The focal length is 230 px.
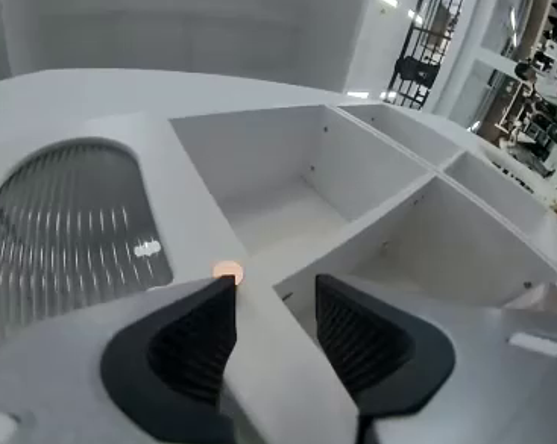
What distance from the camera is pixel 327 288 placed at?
0.300ft

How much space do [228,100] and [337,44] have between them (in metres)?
4.84

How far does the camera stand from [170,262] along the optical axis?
16.5cm

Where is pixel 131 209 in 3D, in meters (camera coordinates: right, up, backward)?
(-0.135, 0.006, -0.192)

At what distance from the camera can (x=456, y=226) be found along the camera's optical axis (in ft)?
1.25

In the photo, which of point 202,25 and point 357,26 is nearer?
point 202,25

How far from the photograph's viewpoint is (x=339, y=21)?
12.204ft

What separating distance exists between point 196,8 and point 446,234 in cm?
469.4

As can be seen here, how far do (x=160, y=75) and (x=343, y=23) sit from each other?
4.79m

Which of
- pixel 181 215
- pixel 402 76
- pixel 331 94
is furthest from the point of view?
pixel 402 76

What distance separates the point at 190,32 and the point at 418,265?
4.67m

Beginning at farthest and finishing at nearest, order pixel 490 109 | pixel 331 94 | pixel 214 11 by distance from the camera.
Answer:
pixel 490 109
pixel 214 11
pixel 331 94

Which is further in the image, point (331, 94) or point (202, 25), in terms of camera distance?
point (202, 25)

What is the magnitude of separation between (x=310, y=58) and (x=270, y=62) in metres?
1.03

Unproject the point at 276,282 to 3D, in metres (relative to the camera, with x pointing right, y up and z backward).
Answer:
(-0.001, -0.051, -0.196)

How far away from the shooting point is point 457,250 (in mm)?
393

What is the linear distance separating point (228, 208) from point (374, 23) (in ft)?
19.15

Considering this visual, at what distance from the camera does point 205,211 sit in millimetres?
207

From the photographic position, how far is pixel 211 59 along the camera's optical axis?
11.775ft

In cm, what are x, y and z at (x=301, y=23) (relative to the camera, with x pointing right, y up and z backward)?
(50.9, 428.3, -378.1)

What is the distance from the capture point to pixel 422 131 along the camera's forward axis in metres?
0.59

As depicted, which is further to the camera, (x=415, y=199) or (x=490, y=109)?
(x=490, y=109)

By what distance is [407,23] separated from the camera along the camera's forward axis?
12.626 ft
